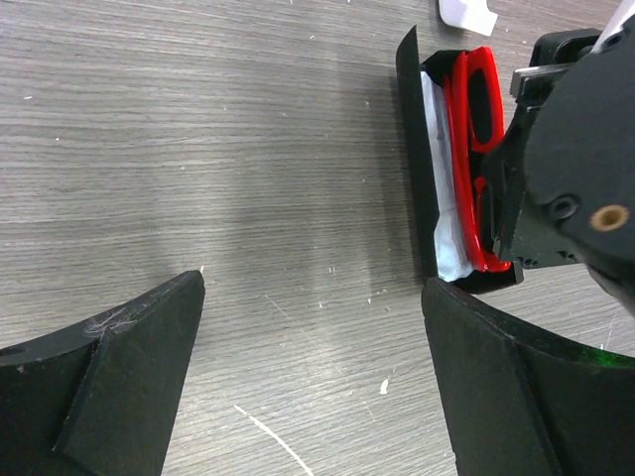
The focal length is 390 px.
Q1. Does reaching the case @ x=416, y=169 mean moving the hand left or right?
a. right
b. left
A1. a. right

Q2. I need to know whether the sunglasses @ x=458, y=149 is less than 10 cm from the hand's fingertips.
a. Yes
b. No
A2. b. No

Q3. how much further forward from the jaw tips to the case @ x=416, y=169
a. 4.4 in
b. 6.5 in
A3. a. 4.4 in

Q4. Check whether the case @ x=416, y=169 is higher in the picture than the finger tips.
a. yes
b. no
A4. a. yes

